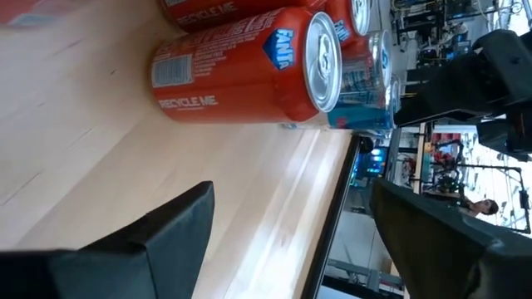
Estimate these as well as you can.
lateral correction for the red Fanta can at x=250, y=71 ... left
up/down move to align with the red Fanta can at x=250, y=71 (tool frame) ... 4.4 centimeters up
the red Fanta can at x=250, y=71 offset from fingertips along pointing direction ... 5.3 centimeters
